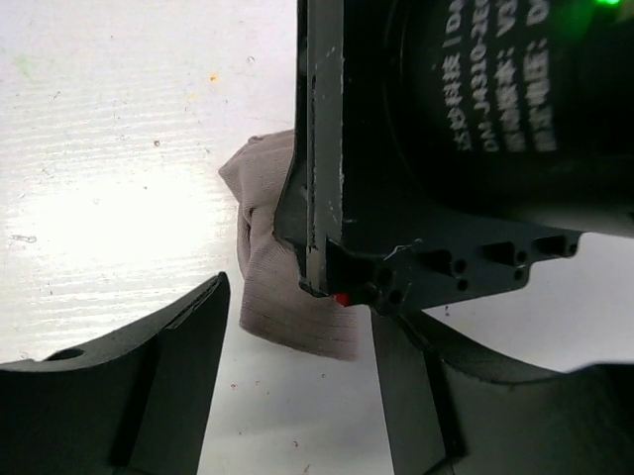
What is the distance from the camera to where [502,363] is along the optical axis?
0.07 meters

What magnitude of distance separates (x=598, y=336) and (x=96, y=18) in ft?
1.03

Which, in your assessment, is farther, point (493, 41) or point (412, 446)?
point (412, 446)

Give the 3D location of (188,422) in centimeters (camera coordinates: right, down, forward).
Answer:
(-3.4, 4.9, 10.3)

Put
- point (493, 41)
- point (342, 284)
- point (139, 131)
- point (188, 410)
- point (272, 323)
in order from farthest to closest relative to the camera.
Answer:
point (139, 131), point (272, 323), point (188, 410), point (342, 284), point (493, 41)

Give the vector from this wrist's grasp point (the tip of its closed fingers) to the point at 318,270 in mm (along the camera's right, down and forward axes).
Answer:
(7, -11, -68)

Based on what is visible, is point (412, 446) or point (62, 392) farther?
point (412, 446)

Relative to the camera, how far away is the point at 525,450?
0.05 meters

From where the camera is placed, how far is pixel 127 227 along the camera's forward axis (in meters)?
0.19

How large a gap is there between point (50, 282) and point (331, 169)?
17.5cm

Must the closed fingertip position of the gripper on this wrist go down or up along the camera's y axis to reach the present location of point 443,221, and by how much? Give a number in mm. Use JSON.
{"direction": "up", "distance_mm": 22}

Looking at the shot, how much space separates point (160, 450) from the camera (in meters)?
0.09

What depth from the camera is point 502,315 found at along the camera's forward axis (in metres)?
0.21

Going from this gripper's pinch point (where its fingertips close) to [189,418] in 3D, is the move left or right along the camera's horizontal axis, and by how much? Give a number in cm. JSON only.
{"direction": "left", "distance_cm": 2.8}

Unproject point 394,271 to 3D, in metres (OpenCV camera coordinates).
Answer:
(0.017, 0.007, 0.082)

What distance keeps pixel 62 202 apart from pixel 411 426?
18.5cm

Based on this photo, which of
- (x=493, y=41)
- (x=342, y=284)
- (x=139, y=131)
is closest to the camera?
(x=493, y=41)

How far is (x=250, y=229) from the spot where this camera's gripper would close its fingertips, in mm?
44

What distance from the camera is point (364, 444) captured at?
198mm

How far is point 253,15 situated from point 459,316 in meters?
0.19

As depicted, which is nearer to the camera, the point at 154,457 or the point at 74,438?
the point at 74,438

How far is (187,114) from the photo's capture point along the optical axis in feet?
0.64

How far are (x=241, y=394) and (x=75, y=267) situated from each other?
0.333ft

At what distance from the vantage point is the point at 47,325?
0.601ft

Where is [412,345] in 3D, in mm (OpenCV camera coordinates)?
(21, 23, 86)

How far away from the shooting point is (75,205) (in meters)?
0.19

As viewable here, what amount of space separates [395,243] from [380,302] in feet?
0.05
